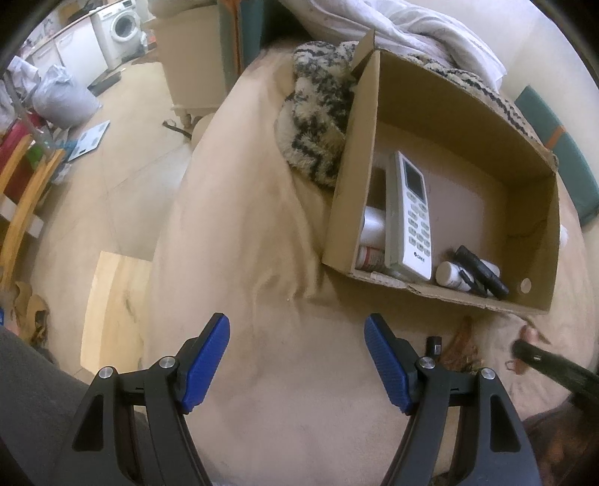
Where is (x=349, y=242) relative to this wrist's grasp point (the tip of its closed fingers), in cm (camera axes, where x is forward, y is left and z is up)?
(0.8, -3.2, 4.2)

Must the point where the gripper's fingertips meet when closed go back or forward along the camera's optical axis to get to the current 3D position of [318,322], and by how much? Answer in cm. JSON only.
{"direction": "forward", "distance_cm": 6.7}

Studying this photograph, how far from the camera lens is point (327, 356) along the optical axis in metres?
0.188

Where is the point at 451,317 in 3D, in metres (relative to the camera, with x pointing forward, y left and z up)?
(0.214, -0.176, -0.072)

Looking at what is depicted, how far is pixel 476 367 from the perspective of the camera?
7.58 inches

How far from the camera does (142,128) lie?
0.853 metres

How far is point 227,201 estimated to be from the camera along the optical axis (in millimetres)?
229

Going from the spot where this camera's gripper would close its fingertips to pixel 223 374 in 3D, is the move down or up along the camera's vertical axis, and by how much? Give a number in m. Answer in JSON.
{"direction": "down", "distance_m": 0.068}

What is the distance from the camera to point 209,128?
28.2 centimetres

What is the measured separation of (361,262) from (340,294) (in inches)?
1.36

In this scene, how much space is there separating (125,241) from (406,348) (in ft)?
2.933

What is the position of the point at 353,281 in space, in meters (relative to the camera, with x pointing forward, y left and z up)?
(0.214, -0.053, -0.026)

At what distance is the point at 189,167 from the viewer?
252 millimetres

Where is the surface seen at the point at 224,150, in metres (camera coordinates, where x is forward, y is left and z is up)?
(0.256, 0.091, 0.130)

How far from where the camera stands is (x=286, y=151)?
0.785ft

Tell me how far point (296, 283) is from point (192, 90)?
2.888 ft

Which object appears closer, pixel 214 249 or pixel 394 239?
pixel 394 239

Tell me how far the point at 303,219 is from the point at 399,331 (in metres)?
0.147

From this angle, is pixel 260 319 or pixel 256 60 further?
pixel 256 60

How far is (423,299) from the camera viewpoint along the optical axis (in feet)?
0.711

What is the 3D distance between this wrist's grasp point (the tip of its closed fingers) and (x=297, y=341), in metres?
0.072

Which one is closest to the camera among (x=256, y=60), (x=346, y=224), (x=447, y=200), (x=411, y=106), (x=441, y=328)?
(x=346, y=224)

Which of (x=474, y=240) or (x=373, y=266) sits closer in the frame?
(x=373, y=266)

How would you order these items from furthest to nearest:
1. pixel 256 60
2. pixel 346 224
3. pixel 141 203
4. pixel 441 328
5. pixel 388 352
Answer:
1. pixel 141 203
2. pixel 256 60
3. pixel 441 328
4. pixel 346 224
5. pixel 388 352

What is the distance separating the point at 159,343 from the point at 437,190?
1.105 feet

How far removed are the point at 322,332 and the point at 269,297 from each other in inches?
2.24

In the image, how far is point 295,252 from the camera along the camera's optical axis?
0.215 meters
